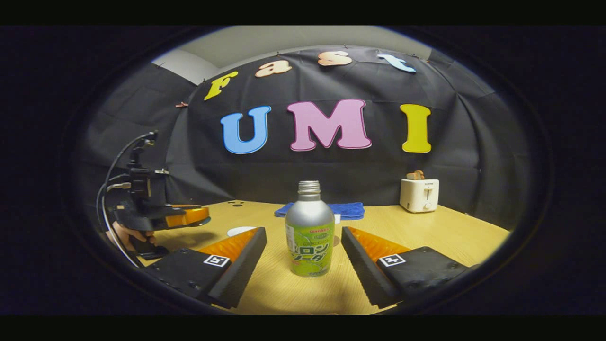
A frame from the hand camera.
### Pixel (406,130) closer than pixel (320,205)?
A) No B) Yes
A

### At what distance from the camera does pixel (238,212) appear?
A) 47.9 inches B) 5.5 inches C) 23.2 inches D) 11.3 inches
C

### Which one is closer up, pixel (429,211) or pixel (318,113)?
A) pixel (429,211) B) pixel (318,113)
A

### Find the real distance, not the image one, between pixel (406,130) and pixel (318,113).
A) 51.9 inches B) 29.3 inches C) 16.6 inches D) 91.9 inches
C

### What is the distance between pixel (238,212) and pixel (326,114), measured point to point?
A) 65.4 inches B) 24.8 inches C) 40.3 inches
B

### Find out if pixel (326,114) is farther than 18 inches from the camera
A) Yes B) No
A

